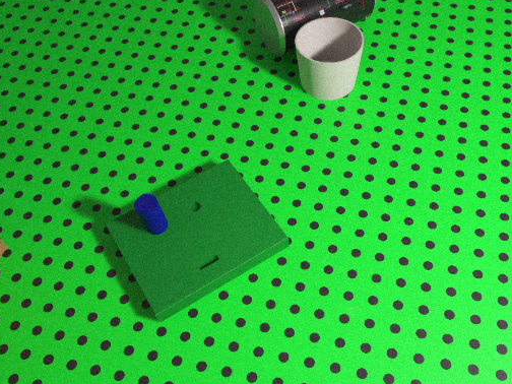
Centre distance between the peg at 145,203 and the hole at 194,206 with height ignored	3.7 centimetres
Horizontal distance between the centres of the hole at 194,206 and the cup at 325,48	21.0 centimetres
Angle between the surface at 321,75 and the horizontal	85 deg
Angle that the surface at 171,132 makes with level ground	0 deg
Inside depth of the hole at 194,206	0.3 centimetres
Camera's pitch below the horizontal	54 deg
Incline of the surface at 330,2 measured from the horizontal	55 deg
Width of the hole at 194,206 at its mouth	1.1 centimetres
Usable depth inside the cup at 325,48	4.9 centimetres
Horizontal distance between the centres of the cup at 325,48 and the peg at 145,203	24.4 centimetres
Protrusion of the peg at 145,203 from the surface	3.4 centimetres
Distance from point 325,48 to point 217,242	25.5 centimetres
